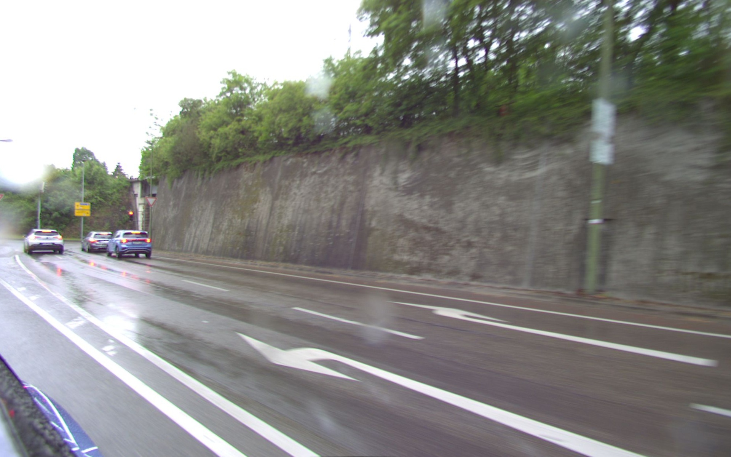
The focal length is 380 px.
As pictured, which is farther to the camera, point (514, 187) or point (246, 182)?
point (246, 182)

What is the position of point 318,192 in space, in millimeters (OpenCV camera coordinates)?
(-1630, -1359, 15149)

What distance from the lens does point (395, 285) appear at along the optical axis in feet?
35.1

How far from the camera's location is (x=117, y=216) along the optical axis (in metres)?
54.7

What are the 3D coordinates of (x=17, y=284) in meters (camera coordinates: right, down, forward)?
(-9.57, 1.54, 10.61)

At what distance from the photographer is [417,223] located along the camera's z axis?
445 inches

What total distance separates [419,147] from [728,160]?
705 centimetres

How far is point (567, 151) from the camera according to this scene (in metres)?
8.71

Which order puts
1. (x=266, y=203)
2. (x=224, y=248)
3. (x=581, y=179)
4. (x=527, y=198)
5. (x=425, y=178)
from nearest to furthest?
(x=581, y=179)
(x=527, y=198)
(x=425, y=178)
(x=266, y=203)
(x=224, y=248)

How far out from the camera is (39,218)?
46.7m

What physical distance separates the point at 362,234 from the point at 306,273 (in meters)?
2.59

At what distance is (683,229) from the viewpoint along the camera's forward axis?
6.93m

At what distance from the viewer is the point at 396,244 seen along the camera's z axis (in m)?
11.7

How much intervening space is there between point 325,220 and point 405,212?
384 centimetres

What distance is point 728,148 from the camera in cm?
672

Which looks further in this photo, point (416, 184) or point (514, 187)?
point (416, 184)

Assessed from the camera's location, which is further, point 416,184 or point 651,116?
point 416,184

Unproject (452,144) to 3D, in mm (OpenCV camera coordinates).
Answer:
(2704, -2333, 11088)

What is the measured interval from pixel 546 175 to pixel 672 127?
7.84 feet

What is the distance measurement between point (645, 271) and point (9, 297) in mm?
13414

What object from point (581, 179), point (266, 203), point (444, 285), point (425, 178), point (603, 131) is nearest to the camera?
point (603, 131)

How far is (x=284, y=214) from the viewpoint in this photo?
16.6m

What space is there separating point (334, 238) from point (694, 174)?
991 centimetres
